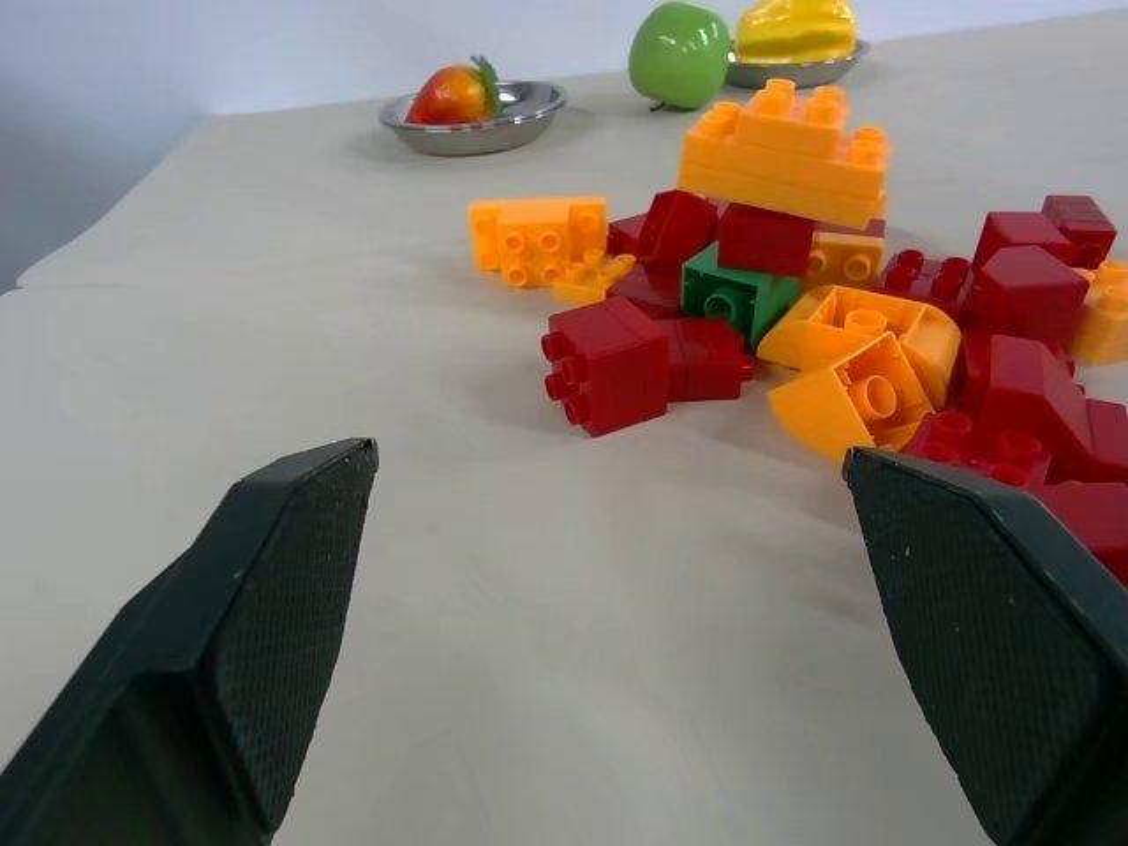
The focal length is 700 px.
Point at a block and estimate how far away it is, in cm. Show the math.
Position in the image: (608, 353)
Opposite edges: (545, 383), (669, 348)
Size in the image = √((669 − 545)² + (383 − 348)²) = 129 px
Physical size ≈ 4.2 cm
Depth = focal length × physical size ÷ size in the image = 700 × 4.2 ÷ 129 = 22.8 cm
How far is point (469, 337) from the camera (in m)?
0.282
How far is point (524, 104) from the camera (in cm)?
56.0
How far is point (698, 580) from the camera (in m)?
0.170
